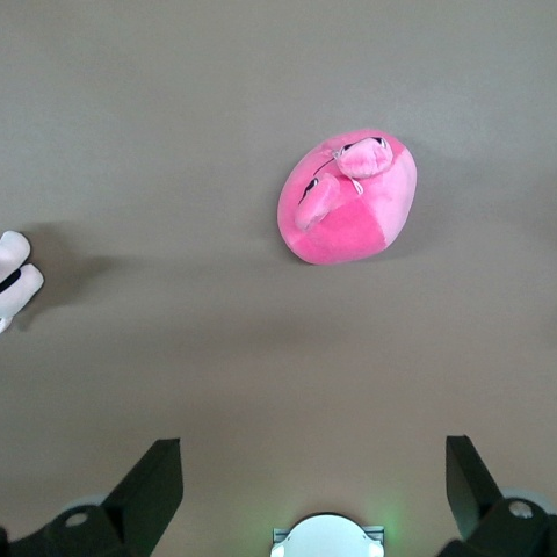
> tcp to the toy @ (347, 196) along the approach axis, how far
Around 0.334 meters to go.
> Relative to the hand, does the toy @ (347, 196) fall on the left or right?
It's right for the toy @ (347, 196).
